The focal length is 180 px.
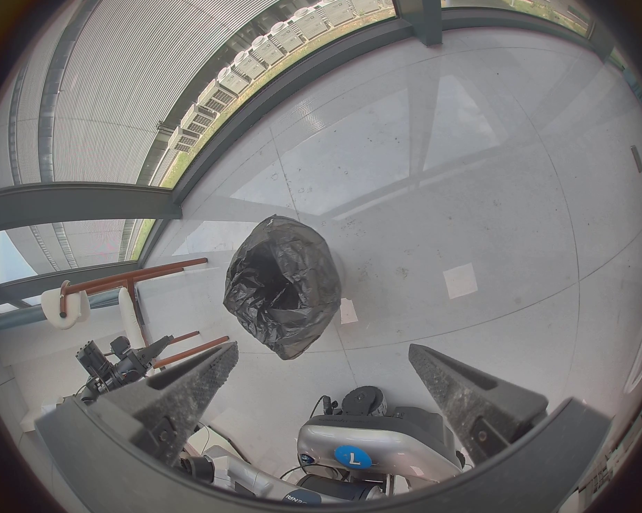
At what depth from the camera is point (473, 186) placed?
34.9 cm

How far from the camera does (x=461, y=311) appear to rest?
0.389 meters

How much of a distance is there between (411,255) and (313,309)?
0.303 meters

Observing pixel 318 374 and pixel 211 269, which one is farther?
pixel 211 269

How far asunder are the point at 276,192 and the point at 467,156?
23.12 inches

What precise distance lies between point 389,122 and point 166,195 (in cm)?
118.2

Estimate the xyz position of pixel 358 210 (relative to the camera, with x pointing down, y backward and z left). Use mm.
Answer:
(-128, -488, -103)

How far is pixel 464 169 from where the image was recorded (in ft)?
1.159

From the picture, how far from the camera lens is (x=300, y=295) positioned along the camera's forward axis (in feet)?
1.047

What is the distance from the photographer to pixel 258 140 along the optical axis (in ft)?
1.999

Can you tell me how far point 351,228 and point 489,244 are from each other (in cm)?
37.8

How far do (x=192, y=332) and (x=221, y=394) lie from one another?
0.516 meters

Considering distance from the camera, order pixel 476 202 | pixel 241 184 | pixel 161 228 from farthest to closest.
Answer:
pixel 161 228
pixel 241 184
pixel 476 202

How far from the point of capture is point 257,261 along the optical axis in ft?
1.188

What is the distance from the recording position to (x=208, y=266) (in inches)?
32.48

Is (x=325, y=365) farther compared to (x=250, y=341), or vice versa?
(x=250, y=341)

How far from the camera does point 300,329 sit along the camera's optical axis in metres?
0.307

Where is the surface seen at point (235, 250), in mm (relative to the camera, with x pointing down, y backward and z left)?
(-26, -720, 364)

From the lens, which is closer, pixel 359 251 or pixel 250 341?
pixel 359 251

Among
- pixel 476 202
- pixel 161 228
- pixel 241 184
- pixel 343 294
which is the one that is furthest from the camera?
pixel 161 228

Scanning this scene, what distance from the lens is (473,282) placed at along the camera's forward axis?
0.372 meters

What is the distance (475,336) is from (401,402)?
1.103ft

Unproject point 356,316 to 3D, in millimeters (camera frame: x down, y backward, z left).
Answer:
(184, -522, -108)
